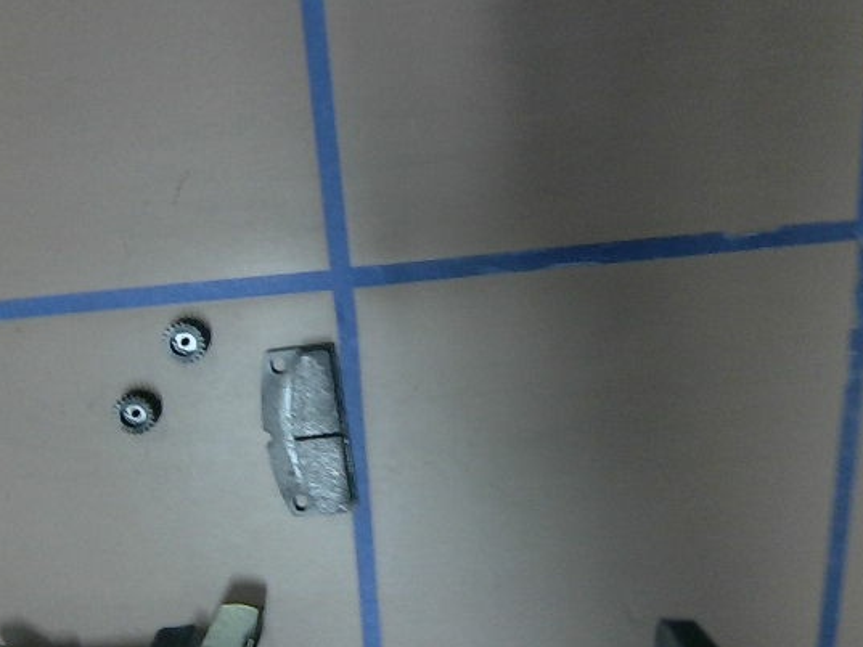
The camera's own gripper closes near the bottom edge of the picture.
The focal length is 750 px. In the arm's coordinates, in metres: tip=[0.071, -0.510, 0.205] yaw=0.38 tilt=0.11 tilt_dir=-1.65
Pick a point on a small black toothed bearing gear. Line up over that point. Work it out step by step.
Small black toothed bearing gear: pixel (140, 408)
Spot straight below the gripper: (412, 398)
Error right in the picture ≈ -0.134 m
Error up in the picture ≈ -0.002 m
Picture right, in the arm's axes = (cos(yaw), sin(yaw)) = (cos(0.38), sin(0.38)) = (0.929, 0.371)
Picture up, in the arm's axes = (-sin(yaw), cos(yaw)) = (-0.371, 0.929)
Move = error right × picture right + error up × picture up = -0.134 × (0.929, 0.371) + (-0.002) × (-0.371, 0.929) = (-0.124, -0.052) m
Goal = tip + move = (0.071, -0.510) + (-0.124, -0.052) = (-0.053, -0.562) m
Length of the move = √((-0.124)² + (-0.052)²) = 0.134 m
Lined up before moving (within 0.02 m)? 0.134 ≥ 0.02, so no
